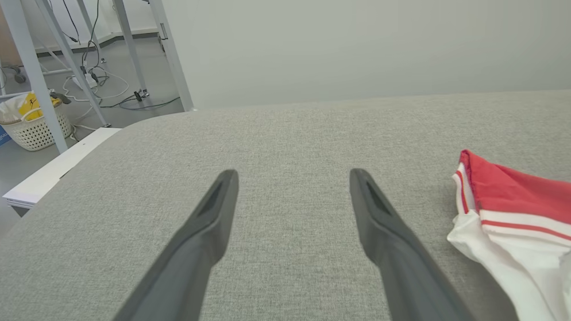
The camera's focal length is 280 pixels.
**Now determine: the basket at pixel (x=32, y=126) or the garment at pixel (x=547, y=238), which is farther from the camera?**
the basket

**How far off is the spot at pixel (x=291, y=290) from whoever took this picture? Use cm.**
19.6 cm

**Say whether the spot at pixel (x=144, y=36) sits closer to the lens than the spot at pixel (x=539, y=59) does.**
no

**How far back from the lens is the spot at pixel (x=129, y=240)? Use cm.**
24.7 cm

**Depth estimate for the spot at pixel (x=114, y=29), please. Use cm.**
272.3 cm

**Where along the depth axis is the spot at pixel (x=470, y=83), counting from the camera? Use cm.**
62.2 cm

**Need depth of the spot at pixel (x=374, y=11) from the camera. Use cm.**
55.7 cm

